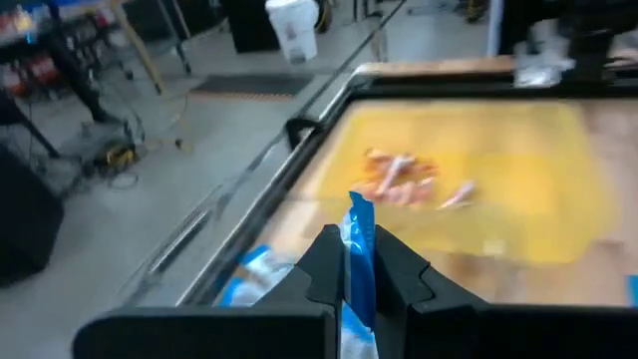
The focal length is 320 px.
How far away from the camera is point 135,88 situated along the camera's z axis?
3.998 meters

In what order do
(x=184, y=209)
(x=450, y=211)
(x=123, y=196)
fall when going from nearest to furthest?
(x=450, y=211), (x=184, y=209), (x=123, y=196)

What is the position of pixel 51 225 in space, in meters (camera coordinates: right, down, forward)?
(-1.715, 0.275, 2.024)

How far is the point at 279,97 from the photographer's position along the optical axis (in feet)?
9.595

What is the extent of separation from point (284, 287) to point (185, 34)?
5.649 m

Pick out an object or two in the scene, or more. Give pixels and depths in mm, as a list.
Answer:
- blue-and-white bar (359, 260): 85 mm

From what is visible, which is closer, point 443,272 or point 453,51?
point 443,272

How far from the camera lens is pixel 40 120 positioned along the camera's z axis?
352.6 centimetres

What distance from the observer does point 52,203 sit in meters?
2.136

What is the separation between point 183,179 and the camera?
2205 millimetres

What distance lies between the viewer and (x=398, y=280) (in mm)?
70

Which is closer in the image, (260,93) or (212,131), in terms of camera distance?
(212,131)

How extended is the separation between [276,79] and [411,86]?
2.912m

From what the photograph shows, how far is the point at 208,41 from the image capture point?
5.194 meters

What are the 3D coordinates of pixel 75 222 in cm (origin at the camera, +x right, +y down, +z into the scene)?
(-161.4, 26.5, 209.0)

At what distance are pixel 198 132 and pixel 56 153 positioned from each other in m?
1.189

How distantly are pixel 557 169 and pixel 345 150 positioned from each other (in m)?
0.253

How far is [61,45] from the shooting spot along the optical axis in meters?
2.461
